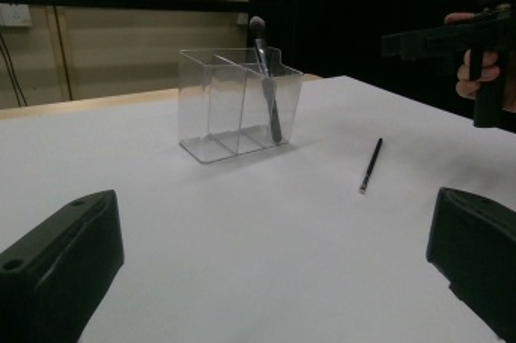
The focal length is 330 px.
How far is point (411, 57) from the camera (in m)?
0.29
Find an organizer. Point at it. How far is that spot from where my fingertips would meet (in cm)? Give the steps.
Where the fingertips would meet: pixel (270, 202), depth: about 11.4 cm
Organizer: pixel (236, 101), depth: about 31.9 cm
Ahead = object depth - fingertip depth = 31.9 - 11.4 = 20.5 cm
Right of the fingertips: about -1.5 cm
Down from the fingertips: about -8.5 cm
Distance = sqrt(ahead^2 + right^2 + down^2) = sqrt(20.5^2 + (-1.5)^2 + (-8.5)^2) = 22.2 cm
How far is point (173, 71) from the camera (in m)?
1.69
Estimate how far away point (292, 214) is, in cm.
28.5
